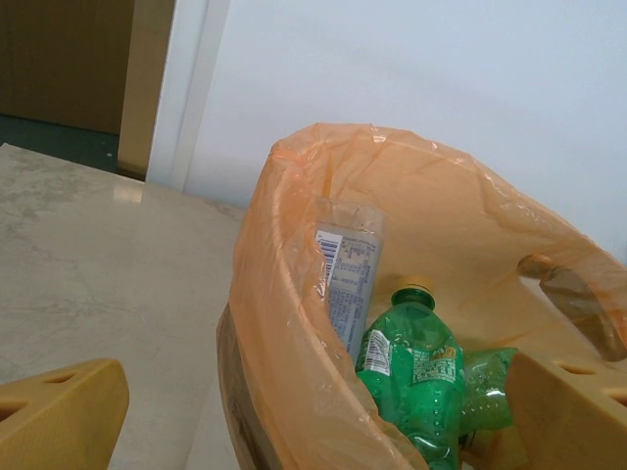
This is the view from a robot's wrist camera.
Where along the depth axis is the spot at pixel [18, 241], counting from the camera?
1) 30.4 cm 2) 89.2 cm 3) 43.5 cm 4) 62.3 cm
3)
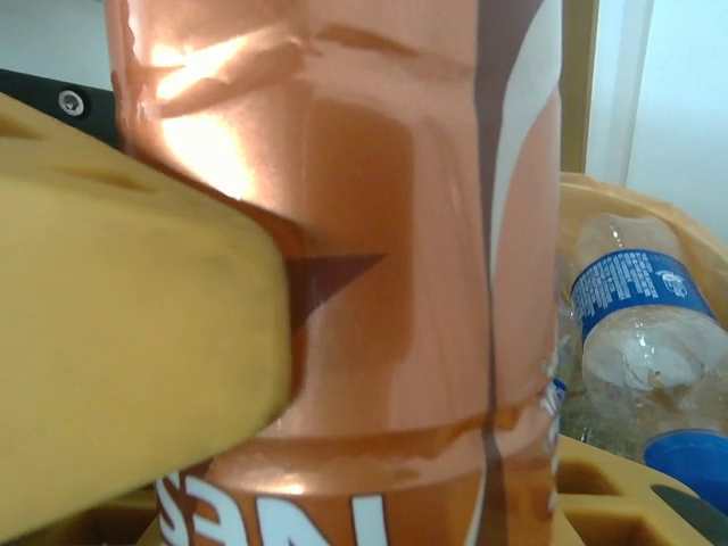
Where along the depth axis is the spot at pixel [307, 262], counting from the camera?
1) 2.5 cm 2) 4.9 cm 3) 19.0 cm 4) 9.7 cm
2)
